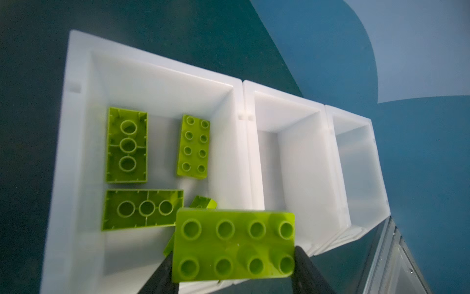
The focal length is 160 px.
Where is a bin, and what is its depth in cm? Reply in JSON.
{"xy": [76, 127], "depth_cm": 9.1}
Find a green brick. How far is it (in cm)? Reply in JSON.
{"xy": [232, 246], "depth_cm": 8.1}
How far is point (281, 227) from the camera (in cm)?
8.8
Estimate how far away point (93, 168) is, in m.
0.109
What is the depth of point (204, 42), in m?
0.232
